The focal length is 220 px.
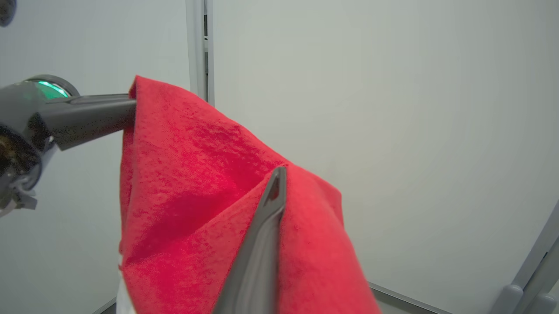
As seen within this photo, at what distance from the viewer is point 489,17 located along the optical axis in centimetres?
40.1

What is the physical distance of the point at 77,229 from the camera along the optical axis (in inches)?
17.84

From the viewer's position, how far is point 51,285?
42.5 cm

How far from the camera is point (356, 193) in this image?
0.615m

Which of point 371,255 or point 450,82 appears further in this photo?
point 371,255

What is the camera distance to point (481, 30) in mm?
412

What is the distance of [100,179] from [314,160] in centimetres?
54.4

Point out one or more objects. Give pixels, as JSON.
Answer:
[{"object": "cloth", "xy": [188, 174]}]

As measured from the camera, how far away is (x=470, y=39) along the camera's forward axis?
0.424 metres

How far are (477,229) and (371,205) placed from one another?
0.245 m

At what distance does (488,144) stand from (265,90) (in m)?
0.571

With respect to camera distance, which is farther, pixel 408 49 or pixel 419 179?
pixel 419 179

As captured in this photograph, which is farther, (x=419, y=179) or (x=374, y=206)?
(x=374, y=206)

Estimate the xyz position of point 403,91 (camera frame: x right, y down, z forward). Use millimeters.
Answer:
(296, -154, 502)

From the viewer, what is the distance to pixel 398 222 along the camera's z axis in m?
0.582

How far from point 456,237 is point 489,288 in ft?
0.522

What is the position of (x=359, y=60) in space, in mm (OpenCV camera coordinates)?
(198, -236, 523)

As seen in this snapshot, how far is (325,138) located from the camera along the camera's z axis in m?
0.618
